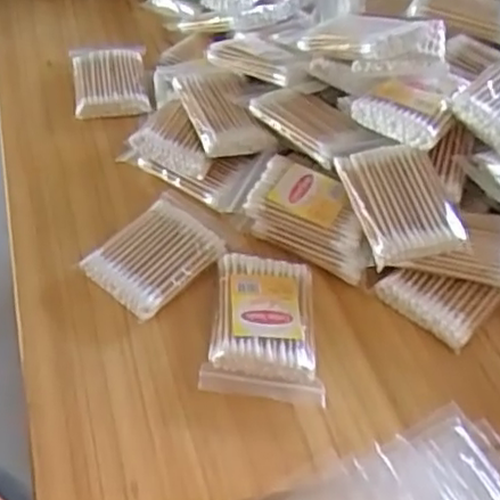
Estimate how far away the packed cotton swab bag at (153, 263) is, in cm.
44.0
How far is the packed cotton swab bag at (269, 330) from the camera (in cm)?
40.1
